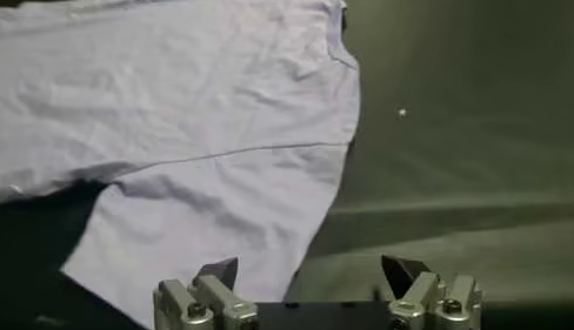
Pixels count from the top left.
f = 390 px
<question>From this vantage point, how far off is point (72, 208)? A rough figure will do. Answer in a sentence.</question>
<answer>It's roughly 299 mm from the lens.</answer>
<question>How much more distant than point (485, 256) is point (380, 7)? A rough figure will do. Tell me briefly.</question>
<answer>Looks like 269 mm.</answer>
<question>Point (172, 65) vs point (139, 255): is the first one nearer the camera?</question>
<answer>no</answer>
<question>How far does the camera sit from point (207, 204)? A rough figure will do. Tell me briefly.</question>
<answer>287 mm.</answer>
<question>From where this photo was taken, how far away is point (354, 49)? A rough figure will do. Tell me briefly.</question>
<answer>Somewhere near 454 mm.</answer>
